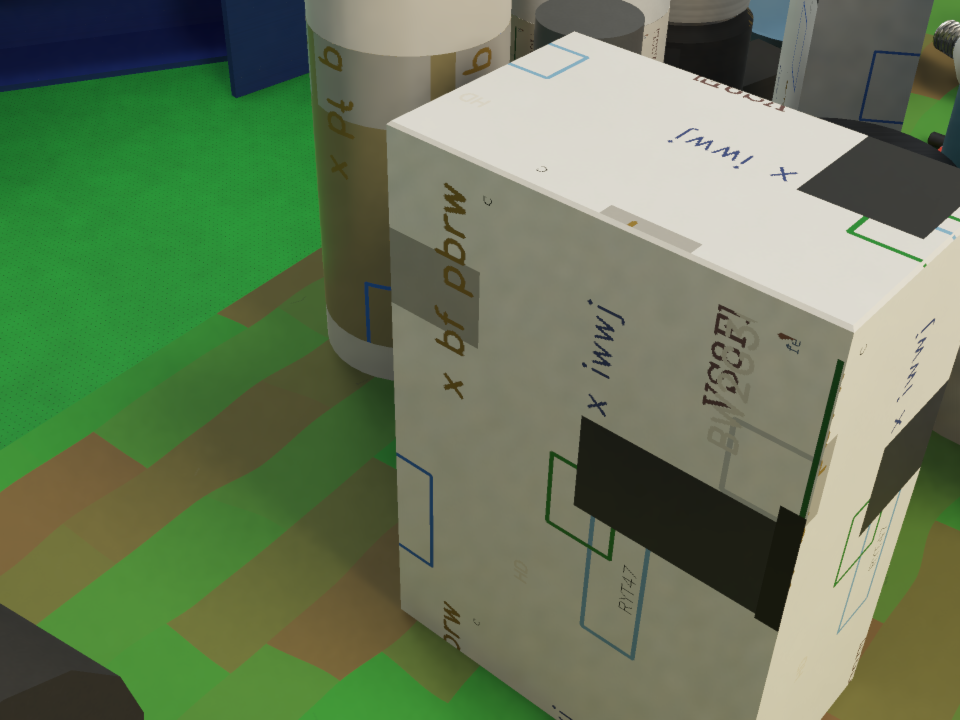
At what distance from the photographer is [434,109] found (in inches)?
10.82

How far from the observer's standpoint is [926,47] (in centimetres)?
69.2

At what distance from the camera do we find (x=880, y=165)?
0.849ft

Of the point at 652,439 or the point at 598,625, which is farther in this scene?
the point at 598,625

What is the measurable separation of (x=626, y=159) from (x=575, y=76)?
4.0cm

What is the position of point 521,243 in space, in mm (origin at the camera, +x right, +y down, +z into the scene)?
(9, -24, 259)

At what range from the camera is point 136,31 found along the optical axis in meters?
2.315

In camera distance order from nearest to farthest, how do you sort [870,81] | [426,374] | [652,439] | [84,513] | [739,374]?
[739,374] → [652,439] → [426,374] → [84,513] → [870,81]

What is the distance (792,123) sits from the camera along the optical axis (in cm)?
27.3

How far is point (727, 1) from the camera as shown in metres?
0.466

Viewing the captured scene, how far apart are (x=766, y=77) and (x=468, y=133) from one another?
38.2 centimetres

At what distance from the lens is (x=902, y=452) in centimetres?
28.0

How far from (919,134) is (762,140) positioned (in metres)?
0.383

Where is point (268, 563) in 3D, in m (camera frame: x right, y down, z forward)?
(-0.065, 0.062, 0.382)

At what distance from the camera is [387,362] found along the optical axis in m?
0.448

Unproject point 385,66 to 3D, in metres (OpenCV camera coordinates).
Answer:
(-0.029, -0.089, 0.378)

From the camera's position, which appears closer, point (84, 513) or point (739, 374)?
point (739, 374)

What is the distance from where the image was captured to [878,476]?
27.2cm

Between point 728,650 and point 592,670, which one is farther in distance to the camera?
point 592,670

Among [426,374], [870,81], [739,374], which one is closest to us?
[739,374]

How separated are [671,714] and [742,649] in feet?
0.125

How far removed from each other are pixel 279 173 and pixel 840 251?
5.789 feet

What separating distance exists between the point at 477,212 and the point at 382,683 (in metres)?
0.149
